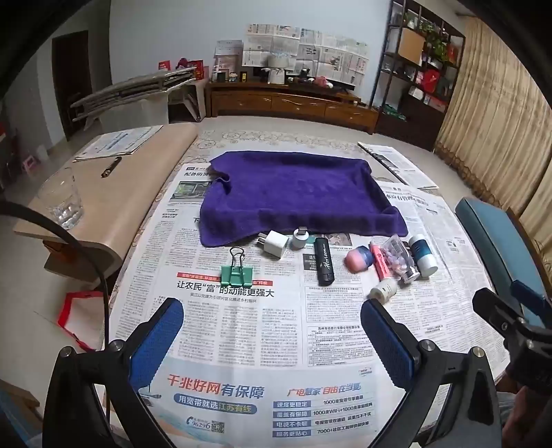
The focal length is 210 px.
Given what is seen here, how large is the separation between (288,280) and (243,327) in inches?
3.56

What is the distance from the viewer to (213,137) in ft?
1.916

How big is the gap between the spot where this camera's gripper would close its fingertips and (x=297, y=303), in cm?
14.9

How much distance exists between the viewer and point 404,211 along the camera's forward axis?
0.423 metres

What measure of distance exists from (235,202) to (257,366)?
0.900ft

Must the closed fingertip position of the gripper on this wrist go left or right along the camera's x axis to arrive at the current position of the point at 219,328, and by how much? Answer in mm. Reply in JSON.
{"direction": "left", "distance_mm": 64}

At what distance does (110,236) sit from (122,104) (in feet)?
4.500

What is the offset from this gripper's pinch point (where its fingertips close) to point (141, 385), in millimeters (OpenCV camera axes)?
(-50, 21, -75)

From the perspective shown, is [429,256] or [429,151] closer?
[429,256]

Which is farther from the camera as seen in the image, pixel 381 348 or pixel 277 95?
pixel 277 95

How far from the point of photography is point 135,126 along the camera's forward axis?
3.751 ft

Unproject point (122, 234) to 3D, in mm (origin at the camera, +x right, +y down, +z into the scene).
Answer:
(-244, -9, 282)

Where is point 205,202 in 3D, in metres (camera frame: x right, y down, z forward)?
(-0.110, -0.061, 0.330)

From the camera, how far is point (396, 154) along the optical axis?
0.654m

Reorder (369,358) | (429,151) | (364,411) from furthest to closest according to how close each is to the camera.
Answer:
1. (429,151)
2. (369,358)
3. (364,411)

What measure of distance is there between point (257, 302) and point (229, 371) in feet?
0.318

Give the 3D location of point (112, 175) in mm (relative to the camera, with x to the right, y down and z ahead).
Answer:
(-352, -141, 353)

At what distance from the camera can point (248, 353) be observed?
221 millimetres

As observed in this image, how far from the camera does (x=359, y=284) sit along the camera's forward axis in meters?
0.292

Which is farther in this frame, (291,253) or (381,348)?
(291,253)

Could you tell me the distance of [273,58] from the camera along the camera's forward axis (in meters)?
1.484

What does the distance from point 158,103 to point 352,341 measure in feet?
5.598

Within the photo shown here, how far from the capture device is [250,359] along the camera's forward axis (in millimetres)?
215

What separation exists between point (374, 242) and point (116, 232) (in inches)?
17.29

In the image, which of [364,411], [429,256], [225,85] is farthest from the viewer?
[225,85]

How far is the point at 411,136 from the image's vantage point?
2039 millimetres

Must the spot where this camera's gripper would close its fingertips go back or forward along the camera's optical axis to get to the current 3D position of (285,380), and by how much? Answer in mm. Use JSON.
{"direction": "forward", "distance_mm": 72}
